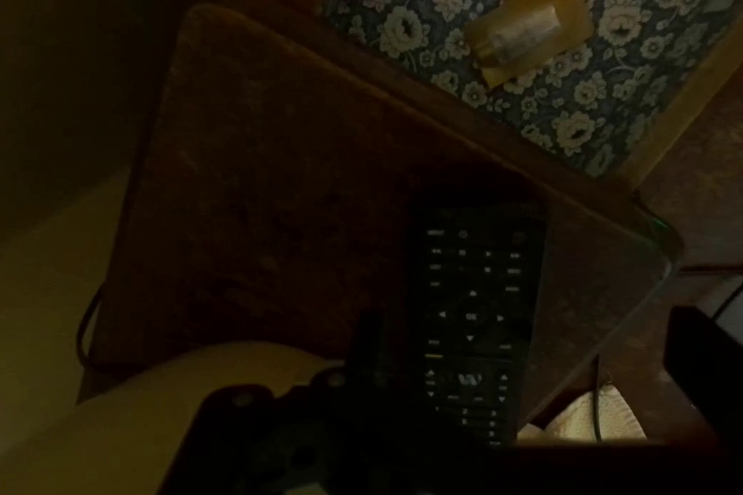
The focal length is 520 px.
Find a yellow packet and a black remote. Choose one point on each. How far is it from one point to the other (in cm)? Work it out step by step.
Yellow packet: at (531, 29), depth ≈ 25.6 cm
Black remote: at (477, 248), depth ≈ 20.0 cm
Offset in the image plane ≈ 11.3 cm
Depth offset = 25.6 − 20.0 = 5.6 cm
Straight-line distance = √(offset in the image plane² + depth offset²) = √(11.3² + 5.6²) = 12.6 cm
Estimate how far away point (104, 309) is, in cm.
27.7
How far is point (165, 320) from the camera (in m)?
0.276
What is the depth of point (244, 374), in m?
0.237
